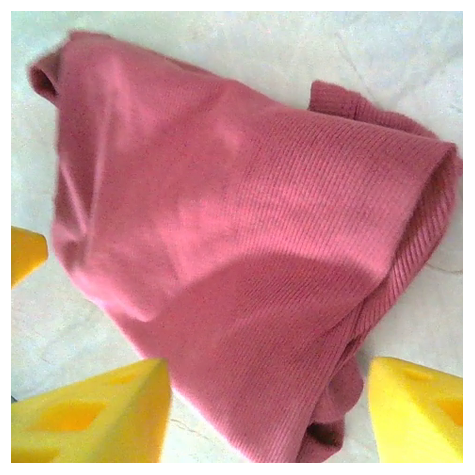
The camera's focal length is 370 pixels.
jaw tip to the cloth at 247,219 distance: 6.8 cm
